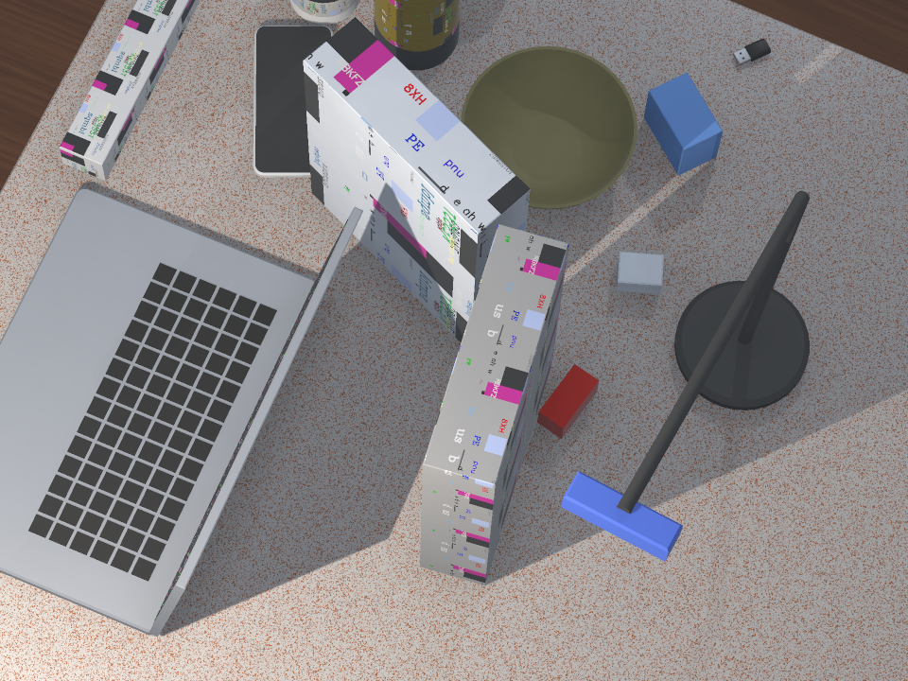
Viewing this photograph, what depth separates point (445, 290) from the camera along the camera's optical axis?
2.618 m

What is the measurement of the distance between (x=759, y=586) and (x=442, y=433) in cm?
39.6

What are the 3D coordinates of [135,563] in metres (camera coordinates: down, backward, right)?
(0.186, -2.609, -0.266)

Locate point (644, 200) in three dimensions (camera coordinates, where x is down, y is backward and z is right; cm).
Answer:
(-12.3, -274.1, 16.8)

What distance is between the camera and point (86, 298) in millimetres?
2688

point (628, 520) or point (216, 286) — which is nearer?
point (628, 520)

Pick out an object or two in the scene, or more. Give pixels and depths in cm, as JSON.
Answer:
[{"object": "bowl", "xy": [554, 123], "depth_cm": 276.1}, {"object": "block", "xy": [567, 401], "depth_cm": 264.6}]

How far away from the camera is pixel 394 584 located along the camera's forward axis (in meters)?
2.619

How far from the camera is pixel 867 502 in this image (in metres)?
2.651

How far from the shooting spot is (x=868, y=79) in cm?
278.5

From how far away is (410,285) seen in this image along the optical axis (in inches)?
106.01

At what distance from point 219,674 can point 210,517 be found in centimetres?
22.8

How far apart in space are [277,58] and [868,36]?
981 millimetres

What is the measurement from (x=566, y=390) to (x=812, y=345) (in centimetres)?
22.4

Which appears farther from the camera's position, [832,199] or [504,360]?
[832,199]

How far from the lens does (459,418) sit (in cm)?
236.9

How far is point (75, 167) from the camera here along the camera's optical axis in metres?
2.740
